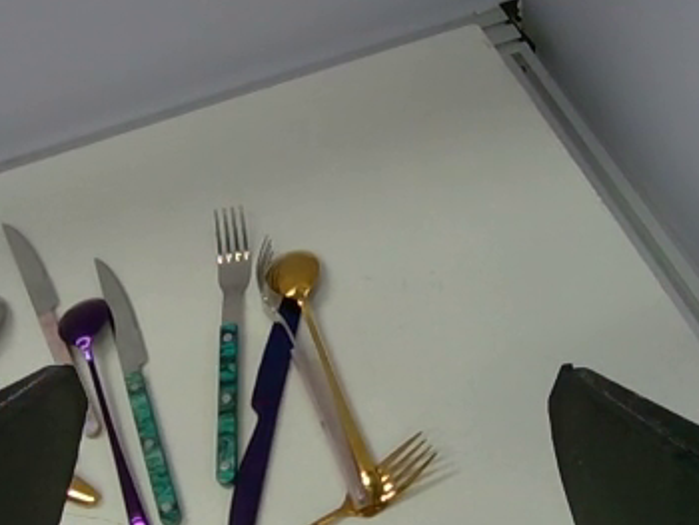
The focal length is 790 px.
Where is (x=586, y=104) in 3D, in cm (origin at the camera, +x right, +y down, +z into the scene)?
(19.4, -13.0, 65.8)

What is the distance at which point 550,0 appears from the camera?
674 mm

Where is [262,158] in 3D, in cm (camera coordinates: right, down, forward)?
(-7.2, -8.5, 64.7)

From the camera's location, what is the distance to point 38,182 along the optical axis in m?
0.67

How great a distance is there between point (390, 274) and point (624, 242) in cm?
15.9

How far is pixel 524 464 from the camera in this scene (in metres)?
0.46

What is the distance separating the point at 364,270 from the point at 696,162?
23.0cm

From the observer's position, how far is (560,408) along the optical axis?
0.471 ft

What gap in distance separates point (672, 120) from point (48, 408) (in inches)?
19.86

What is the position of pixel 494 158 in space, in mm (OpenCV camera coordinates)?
(110, -79, 609)

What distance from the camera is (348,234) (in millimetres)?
583

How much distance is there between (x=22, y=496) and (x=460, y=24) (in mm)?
681

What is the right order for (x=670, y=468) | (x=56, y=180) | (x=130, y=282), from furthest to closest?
(x=56, y=180) > (x=130, y=282) > (x=670, y=468)

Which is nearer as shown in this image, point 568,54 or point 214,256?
point 214,256

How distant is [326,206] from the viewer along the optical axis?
1.982ft

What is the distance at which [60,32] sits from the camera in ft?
2.10

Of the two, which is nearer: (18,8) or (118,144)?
(18,8)

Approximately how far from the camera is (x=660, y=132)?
21.99 inches

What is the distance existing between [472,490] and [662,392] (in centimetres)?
12.7

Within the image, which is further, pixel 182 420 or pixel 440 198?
pixel 440 198

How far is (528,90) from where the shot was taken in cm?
66.0

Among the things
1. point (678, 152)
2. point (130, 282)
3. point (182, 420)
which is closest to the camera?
point (182, 420)

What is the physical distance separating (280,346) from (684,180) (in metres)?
0.30
